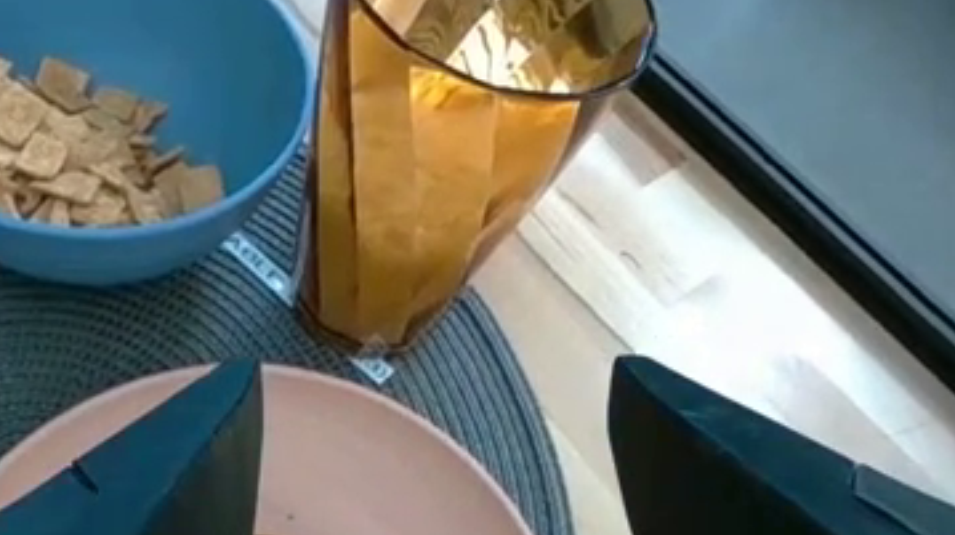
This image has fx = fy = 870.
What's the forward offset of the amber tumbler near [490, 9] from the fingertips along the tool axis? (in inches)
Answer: ~7.2 inches
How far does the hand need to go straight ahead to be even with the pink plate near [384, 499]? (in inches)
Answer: ~6.1 inches
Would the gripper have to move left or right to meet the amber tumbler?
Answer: Right
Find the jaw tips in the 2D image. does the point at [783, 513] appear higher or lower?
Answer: Lower
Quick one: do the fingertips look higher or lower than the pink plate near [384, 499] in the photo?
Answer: Higher
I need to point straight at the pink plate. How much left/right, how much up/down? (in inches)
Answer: Left 0.3 inches / down 5.0 inches
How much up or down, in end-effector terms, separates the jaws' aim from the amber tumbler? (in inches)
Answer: Up 1.3 inches
